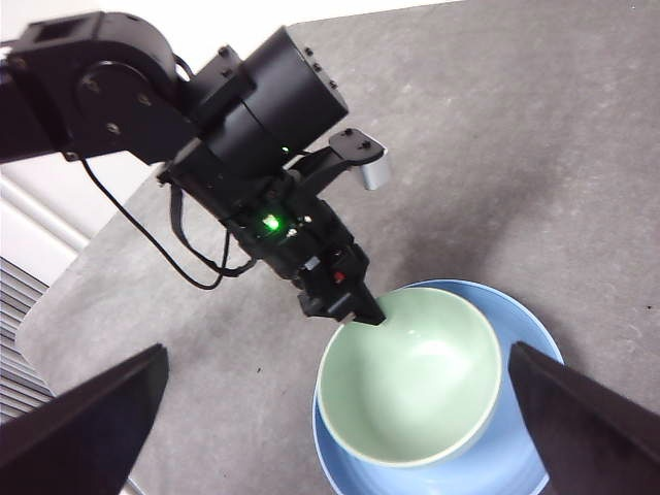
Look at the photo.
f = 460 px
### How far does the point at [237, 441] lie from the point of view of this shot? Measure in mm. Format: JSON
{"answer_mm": 432}

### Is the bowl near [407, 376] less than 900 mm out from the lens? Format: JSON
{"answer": true}

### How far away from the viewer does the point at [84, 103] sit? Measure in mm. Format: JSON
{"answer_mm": 231}

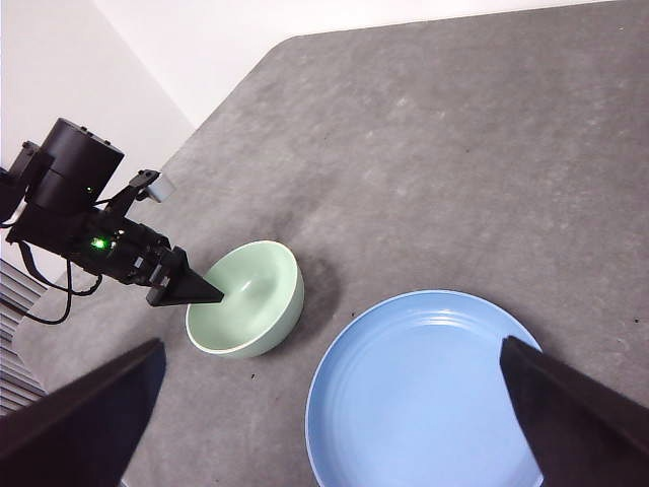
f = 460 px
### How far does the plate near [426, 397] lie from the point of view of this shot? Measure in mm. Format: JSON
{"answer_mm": 376}

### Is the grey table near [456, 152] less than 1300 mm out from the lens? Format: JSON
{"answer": true}

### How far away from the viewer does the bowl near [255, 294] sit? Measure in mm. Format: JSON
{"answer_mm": 535}

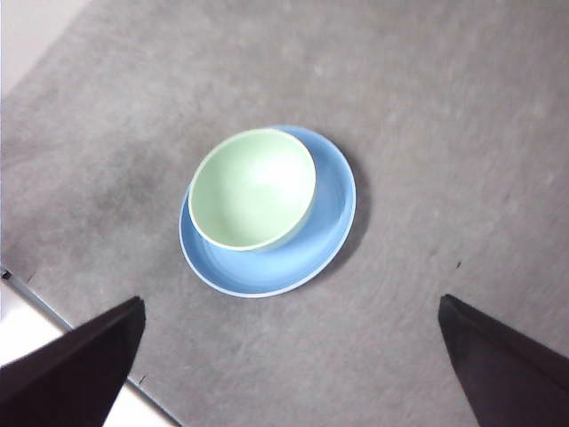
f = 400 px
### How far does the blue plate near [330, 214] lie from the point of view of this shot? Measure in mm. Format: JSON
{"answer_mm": 420}

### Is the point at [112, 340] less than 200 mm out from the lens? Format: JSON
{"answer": true}

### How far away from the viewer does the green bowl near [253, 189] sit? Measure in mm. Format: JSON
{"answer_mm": 451}

